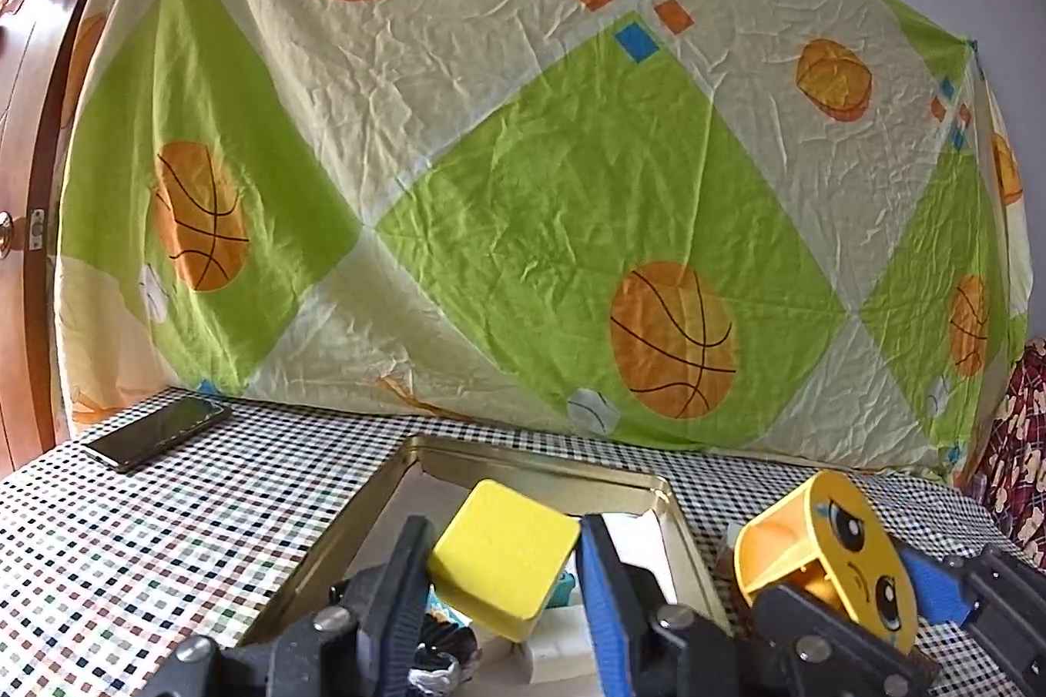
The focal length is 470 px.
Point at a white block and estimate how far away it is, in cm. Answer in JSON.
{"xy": [556, 642], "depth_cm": 19.7}
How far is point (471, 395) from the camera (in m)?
0.493
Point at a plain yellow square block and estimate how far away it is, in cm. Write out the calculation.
Position in the image: (502, 557)
Edges: (443, 531), (555, 586)
Apparent size = sqrt((555 - 443)^2 + (586 - 531)^2) = 125 px
Physical size ≈ 2.9 cm
Distance = focal length * physical size / apparent size = 470 * 2.9 / 125 = 10.9 cm
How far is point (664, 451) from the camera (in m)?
0.518
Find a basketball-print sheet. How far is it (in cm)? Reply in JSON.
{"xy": [517, 192], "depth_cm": 39.9}
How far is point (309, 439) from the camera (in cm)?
42.1
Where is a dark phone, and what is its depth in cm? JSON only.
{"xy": [159, 432], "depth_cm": 35.2}
